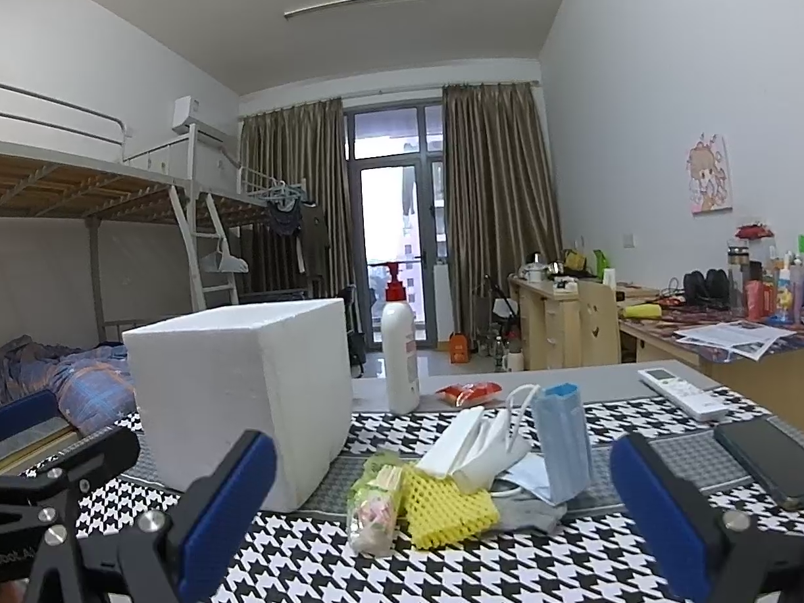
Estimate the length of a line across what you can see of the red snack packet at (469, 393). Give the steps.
True size ~ 8.5 cm
Edge pixels: (439, 396), (499, 392)
Size in the image = sqrt((499 - 439)**2 + (396 - 392)**2) = 60 px
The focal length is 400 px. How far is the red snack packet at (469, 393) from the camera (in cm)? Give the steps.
Depth = focal length * true size / size in the image = 400 * 8.5 / 60 = 56.7 cm
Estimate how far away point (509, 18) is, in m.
2.88
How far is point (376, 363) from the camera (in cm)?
375.4
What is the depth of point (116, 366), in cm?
121.9
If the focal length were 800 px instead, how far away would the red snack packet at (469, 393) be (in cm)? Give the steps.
Depth = focal length * true size / size in the image = 800 * 8.5 / 60 = 113.3 cm
